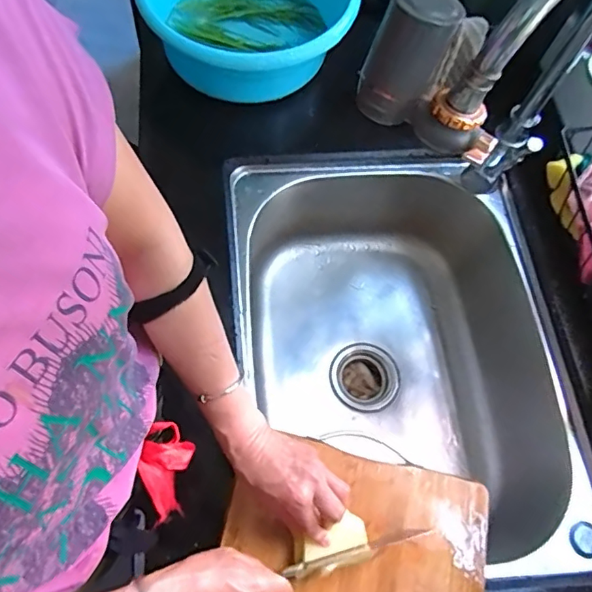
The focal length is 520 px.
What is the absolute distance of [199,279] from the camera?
17.19 inches

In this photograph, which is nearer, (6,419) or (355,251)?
(6,419)

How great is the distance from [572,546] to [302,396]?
389 millimetres

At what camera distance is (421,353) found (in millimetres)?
895

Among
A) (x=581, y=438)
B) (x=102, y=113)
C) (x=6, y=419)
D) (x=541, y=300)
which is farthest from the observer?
(x=541, y=300)

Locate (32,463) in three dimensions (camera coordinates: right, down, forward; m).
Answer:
(-0.130, 0.083, 0.244)

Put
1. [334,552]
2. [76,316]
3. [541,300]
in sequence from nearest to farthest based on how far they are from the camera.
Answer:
[76,316] → [334,552] → [541,300]

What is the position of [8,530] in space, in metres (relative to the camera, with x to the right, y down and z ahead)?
(-0.138, 0.113, 0.237)

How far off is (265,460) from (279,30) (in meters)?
0.676

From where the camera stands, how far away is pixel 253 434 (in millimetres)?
507

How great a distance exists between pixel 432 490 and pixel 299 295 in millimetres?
409

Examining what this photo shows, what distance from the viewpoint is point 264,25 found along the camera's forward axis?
834 millimetres

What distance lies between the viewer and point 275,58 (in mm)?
680

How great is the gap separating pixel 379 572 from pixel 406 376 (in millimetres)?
368

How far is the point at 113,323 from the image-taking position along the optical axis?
28.0 centimetres

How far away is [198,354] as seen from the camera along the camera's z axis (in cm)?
45.9

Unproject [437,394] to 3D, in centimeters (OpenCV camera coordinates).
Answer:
(22.6, 16.0, 86.8)

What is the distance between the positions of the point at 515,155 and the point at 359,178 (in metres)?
0.221

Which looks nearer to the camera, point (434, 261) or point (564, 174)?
point (564, 174)

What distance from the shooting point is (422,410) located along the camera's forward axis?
0.849 m

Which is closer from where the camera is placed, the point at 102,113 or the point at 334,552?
the point at 102,113

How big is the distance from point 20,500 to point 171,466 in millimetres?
219

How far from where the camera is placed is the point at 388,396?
859 millimetres
